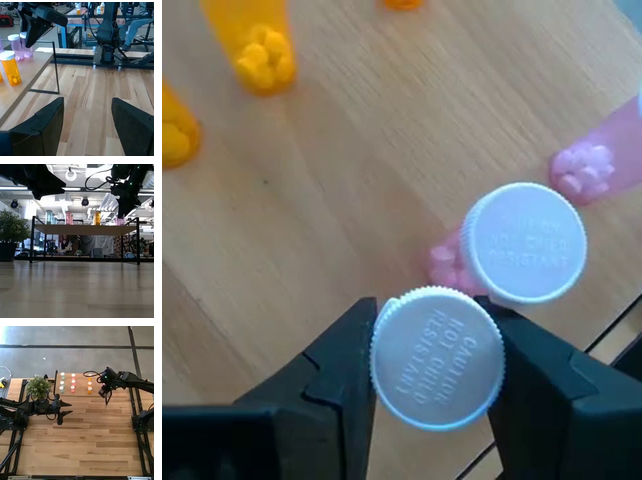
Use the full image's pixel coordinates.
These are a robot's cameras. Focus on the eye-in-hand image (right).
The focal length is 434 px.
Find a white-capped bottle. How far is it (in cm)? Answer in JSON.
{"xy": [437, 350], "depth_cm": 8.4}
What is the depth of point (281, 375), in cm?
6.6
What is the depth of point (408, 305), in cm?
8.5
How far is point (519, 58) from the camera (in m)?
0.165
